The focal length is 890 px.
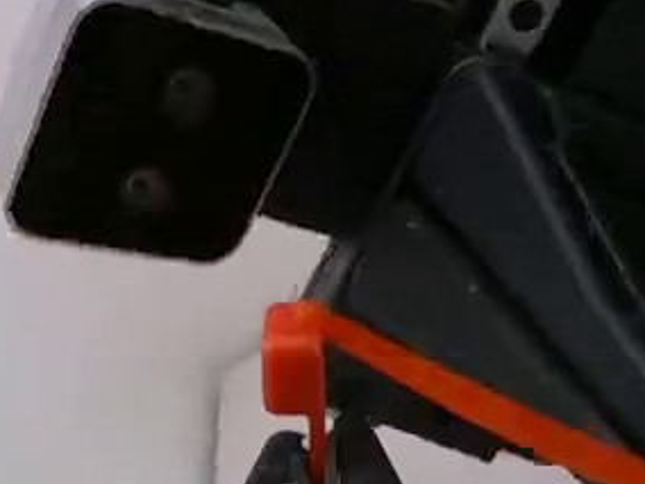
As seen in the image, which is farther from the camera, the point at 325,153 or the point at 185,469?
the point at 185,469

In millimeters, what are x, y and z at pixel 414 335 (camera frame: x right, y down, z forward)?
(14, 14, 134)

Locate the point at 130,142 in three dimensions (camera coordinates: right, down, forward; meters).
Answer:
(-0.029, -0.015, 0.133)

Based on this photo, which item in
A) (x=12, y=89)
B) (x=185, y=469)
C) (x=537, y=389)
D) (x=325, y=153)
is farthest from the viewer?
(x=185, y=469)

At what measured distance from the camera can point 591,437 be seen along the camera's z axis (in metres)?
0.10

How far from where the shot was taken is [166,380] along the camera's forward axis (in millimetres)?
964

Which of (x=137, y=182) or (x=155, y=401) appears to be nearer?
(x=137, y=182)

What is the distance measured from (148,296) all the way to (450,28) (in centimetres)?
89.8

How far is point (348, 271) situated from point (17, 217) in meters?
0.05

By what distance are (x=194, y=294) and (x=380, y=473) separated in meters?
0.95

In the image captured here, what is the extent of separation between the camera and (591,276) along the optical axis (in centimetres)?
10.8

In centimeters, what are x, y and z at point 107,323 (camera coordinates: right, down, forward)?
(-22.3, 8.4, 93.5)

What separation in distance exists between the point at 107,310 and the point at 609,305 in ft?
2.91

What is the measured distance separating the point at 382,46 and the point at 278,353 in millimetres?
88

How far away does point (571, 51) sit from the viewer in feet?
0.49

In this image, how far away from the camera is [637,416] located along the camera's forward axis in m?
0.10

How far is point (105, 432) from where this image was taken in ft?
2.69

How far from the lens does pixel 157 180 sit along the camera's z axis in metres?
0.14

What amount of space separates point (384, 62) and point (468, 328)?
0.177 feet

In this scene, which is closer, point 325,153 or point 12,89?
point 12,89

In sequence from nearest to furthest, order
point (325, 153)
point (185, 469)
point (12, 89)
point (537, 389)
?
point (537, 389) → point (12, 89) → point (325, 153) → point (185, 469)

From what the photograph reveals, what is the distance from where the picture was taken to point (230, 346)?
105.5 cm

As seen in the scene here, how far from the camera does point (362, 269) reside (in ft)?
0.49
